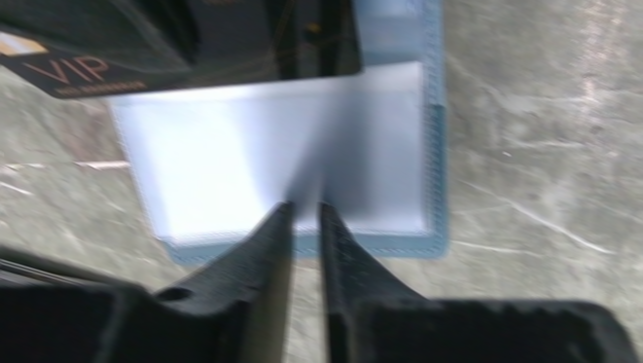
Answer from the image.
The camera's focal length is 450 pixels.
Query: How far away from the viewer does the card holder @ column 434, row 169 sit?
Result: 0.136 meters
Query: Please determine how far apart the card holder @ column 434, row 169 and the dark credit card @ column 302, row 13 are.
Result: 0.067 meters
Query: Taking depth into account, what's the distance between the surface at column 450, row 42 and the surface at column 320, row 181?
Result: 0.057 meters
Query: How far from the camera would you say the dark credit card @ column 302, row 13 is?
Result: 0.090 meters
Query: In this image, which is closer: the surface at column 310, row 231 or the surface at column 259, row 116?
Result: the surface at column 259, row 116
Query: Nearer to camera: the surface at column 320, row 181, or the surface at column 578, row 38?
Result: the surface at column 578, row 38
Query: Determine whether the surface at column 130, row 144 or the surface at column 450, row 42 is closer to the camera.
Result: the surface at column 450, row 42
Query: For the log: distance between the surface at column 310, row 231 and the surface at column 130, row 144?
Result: 0.067 meters
